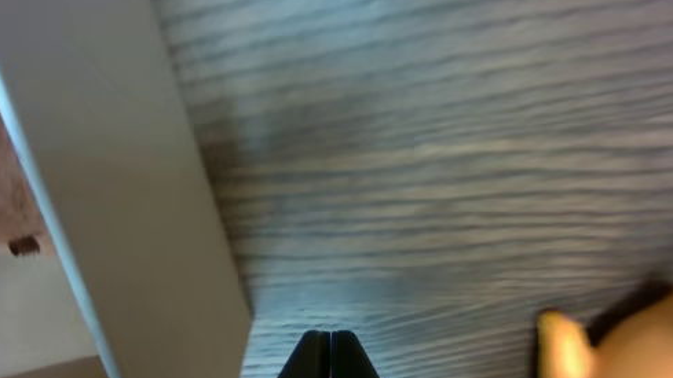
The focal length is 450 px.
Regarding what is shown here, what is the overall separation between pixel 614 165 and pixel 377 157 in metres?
0.099

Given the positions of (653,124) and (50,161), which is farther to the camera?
(653,124)

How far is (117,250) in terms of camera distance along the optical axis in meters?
0.103

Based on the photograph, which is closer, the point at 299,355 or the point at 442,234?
the point at 299,355

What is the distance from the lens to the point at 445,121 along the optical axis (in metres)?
0.180

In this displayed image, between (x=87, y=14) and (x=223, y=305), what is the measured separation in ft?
0.344

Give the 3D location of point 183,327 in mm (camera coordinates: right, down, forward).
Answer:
(-44, 40, 128)

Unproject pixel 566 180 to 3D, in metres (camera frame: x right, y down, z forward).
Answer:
(0.096, -0.003, 0.189)

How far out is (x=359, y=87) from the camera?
0.175m

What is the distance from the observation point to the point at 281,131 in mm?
177

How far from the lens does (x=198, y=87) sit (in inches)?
6.76

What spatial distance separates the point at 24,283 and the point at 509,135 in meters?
0.212

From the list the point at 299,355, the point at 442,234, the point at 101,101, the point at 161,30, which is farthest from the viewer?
the point at 442,234

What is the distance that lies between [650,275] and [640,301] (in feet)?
0.042

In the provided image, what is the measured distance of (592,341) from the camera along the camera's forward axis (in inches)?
8.15

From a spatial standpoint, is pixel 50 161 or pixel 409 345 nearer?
pixel 50 161

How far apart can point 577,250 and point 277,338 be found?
137 mm

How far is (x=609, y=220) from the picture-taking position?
194 millimetres

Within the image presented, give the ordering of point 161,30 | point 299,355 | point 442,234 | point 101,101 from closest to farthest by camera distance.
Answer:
1. point 299,355
2. point 101,101
3. point 161,30
4. point 442,234

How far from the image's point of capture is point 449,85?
17.7 centimetres

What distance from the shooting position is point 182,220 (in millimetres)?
145

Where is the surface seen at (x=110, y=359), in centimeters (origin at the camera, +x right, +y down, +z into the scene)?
(-4.8, 3.6, 9.2)

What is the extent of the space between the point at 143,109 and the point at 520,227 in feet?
0.507
